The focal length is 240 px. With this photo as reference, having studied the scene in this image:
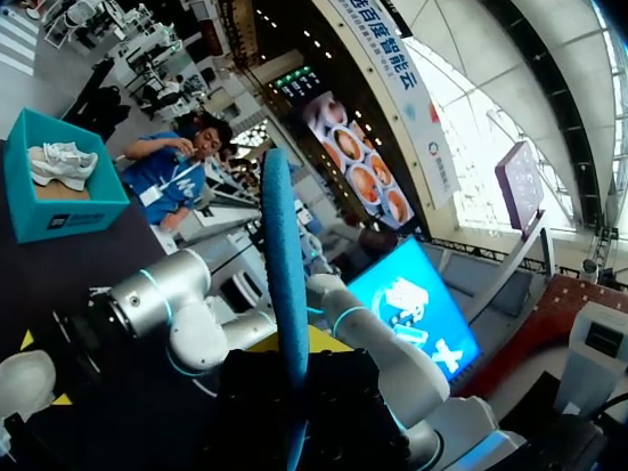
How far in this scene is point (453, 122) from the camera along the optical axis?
4.847m

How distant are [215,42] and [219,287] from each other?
6831 millimetres

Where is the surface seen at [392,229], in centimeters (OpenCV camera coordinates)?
(197.6, -14.0, 584.2)

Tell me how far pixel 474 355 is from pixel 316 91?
6779 millimetres

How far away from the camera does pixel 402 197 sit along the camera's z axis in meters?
5.811

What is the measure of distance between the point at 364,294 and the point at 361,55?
577.8cm

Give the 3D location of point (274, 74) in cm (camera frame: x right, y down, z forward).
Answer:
(-111.8, -473.6, 589.7)

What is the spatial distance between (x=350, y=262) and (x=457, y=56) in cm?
585.4

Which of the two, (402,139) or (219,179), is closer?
(219,179)

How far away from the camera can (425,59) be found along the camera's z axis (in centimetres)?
450.8

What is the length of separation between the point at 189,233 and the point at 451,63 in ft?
20.813

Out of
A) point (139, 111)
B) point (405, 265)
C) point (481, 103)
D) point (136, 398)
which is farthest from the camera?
point (481, 103)

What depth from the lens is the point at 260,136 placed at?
6.008 metres

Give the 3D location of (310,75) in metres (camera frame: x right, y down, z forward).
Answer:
(-0.044, -4.611, 5.883)

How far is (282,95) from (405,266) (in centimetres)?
633.1

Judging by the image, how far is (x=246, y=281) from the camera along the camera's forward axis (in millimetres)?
2940

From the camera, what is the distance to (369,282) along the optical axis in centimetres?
142.4

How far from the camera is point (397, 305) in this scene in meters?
1.388

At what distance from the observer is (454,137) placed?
5010 mm

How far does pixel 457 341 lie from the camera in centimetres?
131.7

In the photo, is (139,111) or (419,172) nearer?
(139,111)

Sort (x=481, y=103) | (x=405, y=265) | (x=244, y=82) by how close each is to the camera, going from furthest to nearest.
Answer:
(x=244, y=82) > (x=481, y=103) > (x=405, y=265)

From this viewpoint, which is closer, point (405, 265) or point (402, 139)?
point (405, 265)
